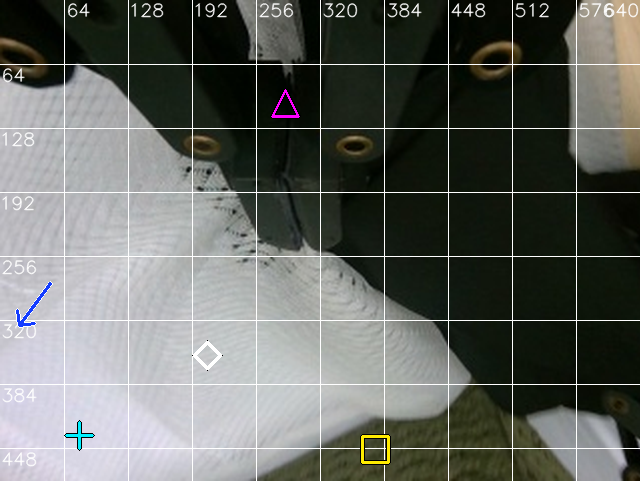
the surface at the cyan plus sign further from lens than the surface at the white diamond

yes

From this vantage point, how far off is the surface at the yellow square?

28.1 centimeters

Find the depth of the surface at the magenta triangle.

8.0 centimeters

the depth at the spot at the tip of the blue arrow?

27.6 centimeters

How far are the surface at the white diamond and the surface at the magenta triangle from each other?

23.0 centimeters

